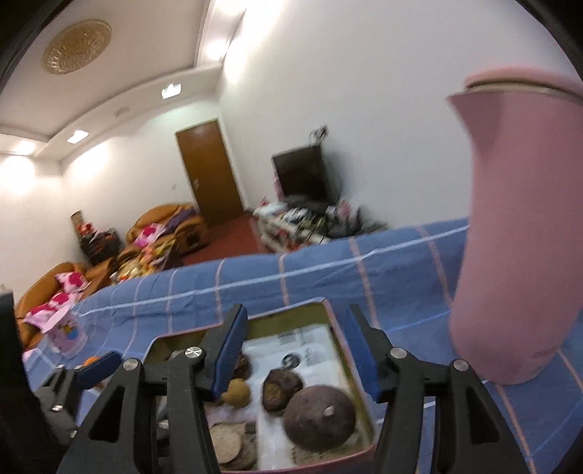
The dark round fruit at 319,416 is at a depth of 10.1 cm.
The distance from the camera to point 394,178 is 107.4 cm.
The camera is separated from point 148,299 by 29.8 cm.
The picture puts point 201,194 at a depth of 399.7 cm.
